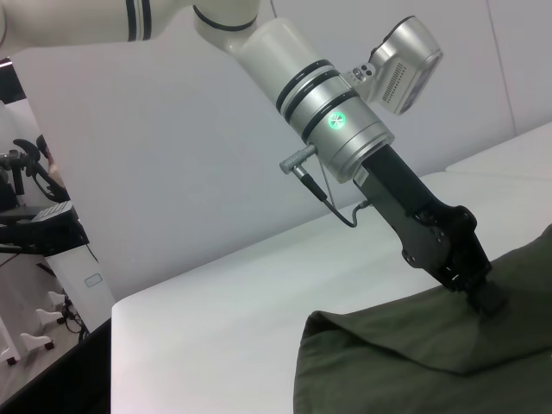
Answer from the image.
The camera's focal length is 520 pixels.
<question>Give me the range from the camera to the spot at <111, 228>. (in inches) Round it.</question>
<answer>About 33 in.</answer>
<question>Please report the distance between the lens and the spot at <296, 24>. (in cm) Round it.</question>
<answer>About 87 cm.</answer>
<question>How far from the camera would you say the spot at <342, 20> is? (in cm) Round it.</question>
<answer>About 89 cm.</answer>
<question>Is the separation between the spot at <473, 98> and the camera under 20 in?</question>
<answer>Nope.</answer>
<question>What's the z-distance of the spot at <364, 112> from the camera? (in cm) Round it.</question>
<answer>About 44 cm.</answer>
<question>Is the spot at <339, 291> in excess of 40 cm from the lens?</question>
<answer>Yep.</answer>
